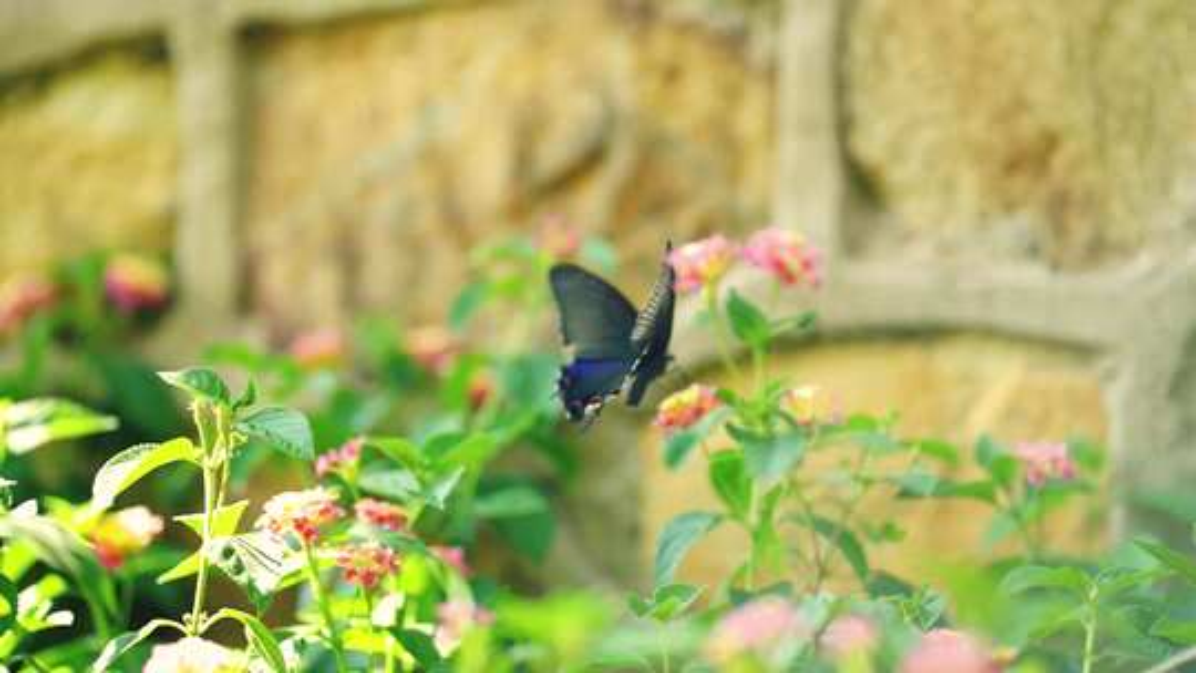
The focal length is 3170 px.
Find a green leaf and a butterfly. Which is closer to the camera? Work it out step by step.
Green leaf: pixel (138, 468), depth ~ 109.4 cm
Butterfly: pixel (610, 339), depth ~ 122.4 cm
Comparison: 109.4 < 122.4
Closer: green leaf
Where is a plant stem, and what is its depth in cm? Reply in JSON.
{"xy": [202, 552], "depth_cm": 108.6}
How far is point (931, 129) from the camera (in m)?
1.496
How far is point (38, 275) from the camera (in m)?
1.756
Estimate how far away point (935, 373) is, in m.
1.478
